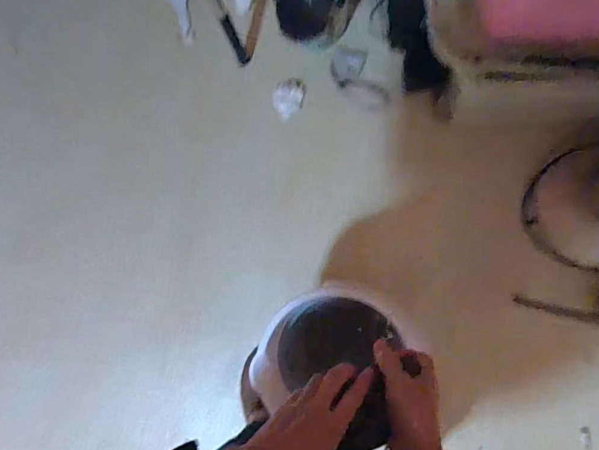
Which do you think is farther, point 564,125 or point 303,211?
point 303,211

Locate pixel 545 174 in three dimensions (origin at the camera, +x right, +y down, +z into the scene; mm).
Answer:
(527, -109, 843)

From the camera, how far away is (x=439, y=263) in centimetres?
97.6

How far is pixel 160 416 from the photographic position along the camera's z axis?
3.478ft

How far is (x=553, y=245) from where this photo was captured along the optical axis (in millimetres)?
875

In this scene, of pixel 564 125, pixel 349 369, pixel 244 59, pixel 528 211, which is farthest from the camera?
pixel 244 59

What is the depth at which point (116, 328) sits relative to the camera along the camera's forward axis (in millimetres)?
1043

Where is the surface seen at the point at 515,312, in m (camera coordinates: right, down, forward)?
(0.497, 0.202, 0.906)

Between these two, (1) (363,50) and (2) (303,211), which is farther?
(2) (303,211)

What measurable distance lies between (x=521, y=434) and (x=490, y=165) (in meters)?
0.62

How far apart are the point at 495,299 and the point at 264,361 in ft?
1.85

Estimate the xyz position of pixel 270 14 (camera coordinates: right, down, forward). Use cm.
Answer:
(-6.2, -47.4, 95.6)

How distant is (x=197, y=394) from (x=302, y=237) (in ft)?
1.57

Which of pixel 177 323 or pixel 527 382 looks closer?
pixel 527 382

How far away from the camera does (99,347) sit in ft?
3.39

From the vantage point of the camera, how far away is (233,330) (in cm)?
109.6

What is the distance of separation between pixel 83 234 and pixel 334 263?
60.3 cm

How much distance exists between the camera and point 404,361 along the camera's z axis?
17.27 inches

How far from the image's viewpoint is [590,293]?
86.1 cm

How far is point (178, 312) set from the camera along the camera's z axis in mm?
1084

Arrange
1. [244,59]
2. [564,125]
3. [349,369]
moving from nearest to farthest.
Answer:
[349,369], [564,125], [244,59]

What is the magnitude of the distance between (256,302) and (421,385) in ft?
2.29

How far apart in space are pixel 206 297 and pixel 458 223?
2.154 feet
